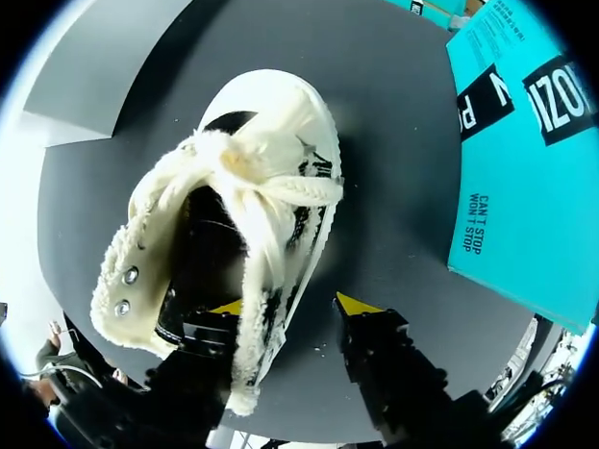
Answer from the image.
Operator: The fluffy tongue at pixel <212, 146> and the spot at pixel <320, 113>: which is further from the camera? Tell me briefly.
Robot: It's the spot at pixel <320, 113>.
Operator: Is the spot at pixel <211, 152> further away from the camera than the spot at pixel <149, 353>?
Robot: no
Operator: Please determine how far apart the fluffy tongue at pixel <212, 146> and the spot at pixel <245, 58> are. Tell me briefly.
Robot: Best guess: 148 mm.
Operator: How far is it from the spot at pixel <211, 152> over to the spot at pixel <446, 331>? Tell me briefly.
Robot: About 257 mm apart.
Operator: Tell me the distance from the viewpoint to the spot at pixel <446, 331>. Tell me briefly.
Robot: I'd say 155 mm.
